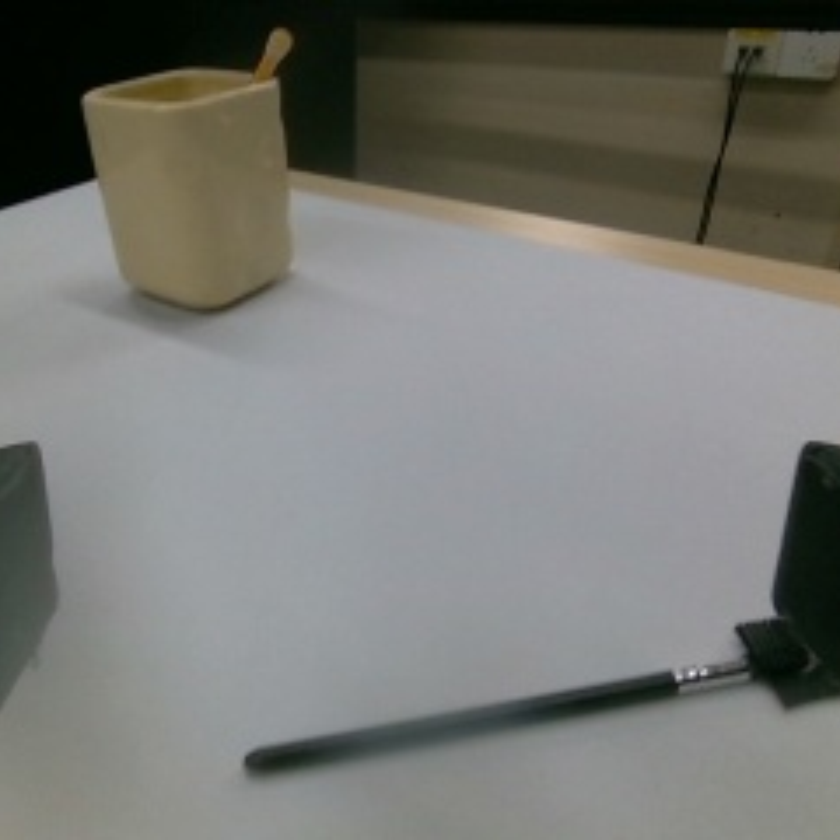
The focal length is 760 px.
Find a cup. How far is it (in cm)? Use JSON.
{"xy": [183, 127], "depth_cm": 36.0}
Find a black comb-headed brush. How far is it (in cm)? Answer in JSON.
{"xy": [775, 656], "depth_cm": 20.5}
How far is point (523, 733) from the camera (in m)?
0.195
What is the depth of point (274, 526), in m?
0.269
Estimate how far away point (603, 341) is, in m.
0.366
